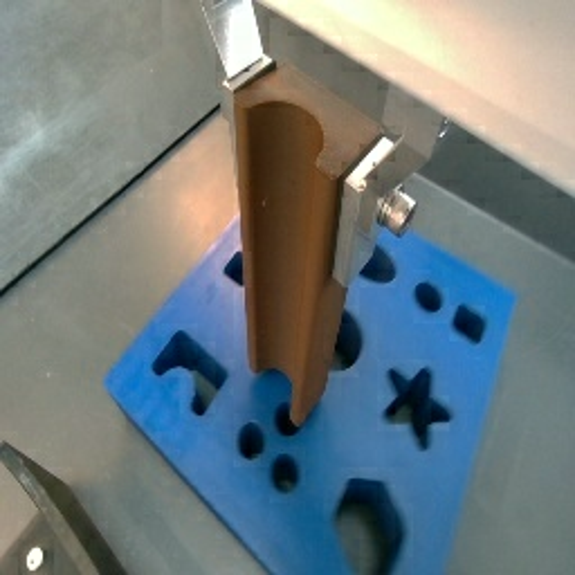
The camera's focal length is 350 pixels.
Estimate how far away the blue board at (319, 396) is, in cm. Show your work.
True size: about 24.6 cm
Edges: (132, 346), (479, 439)
Size in the image = sqrt((479 - 132)^2 + (439 - 346)^2) = 359 px
Depth = focal length * true size / size in the image = 350 * 24.6 / 359 = 24.0 cm
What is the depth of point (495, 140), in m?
0.069
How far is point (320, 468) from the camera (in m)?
0.220
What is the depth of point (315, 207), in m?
0.113
